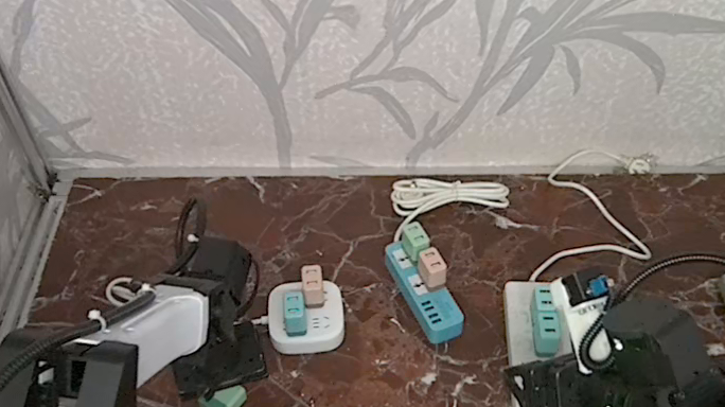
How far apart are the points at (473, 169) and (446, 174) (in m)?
0.05
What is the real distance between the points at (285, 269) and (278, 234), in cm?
7.0
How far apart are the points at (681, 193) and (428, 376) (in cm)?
52.9
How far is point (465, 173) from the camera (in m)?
1.27
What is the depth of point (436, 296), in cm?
105.9
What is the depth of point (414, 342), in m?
1.05
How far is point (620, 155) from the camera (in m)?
1.28
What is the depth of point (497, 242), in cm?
117.0
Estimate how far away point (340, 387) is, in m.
1.01
